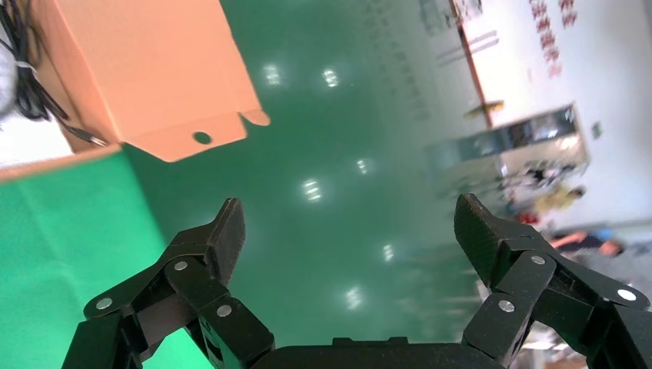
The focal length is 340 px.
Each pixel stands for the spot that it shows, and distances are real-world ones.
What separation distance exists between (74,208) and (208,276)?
1.113ft

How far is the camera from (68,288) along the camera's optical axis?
0.326 meters

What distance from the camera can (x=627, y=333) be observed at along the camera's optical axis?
0.247 ft

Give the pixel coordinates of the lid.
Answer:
(145, 69)

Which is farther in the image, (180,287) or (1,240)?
(1,240)

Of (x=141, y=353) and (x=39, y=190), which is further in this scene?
(x=39, y=190)

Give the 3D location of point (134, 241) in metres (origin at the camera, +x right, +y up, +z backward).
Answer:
(-0.223, -0.061, -0.384)

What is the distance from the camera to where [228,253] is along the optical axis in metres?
0.126

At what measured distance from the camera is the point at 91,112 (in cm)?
37.3

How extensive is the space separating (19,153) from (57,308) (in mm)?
154

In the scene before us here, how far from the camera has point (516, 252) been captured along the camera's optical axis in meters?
0.106

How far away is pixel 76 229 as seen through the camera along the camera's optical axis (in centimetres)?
34.2

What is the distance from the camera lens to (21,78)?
1.103ft

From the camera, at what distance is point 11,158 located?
1.035ft

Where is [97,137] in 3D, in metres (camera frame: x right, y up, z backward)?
(-0.263, 0.058, -0.378)

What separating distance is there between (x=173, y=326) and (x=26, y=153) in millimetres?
344

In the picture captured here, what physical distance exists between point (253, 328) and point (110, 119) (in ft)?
1.276
